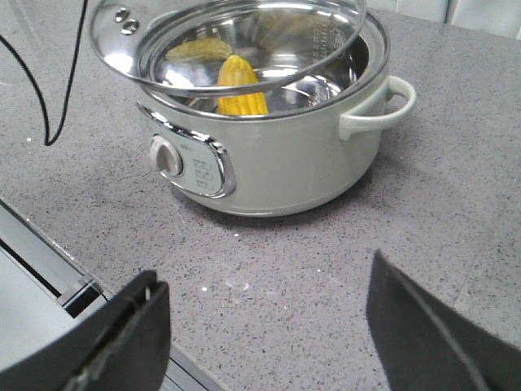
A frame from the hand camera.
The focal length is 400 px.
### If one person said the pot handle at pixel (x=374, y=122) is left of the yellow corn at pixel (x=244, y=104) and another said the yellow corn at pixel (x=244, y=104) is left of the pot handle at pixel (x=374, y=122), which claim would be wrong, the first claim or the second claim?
the first claim

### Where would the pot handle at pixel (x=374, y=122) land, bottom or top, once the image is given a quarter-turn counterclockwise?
top

